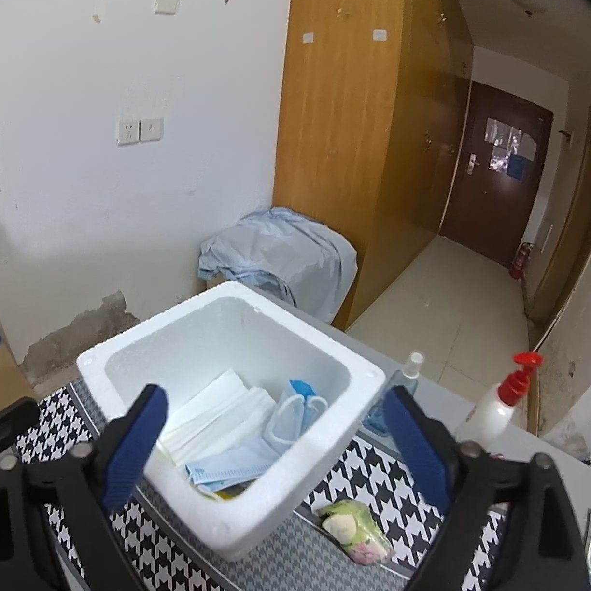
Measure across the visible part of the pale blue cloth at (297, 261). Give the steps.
Actual size ~ 66.6 cm
Edge pixels: (217, 233), (352, 281)
Apparent size = sqrt((352 - 217)**2 + (281 - 233)**2) = 143 px
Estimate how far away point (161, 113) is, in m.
0.856
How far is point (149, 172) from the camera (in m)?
0.958
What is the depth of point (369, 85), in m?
0.939
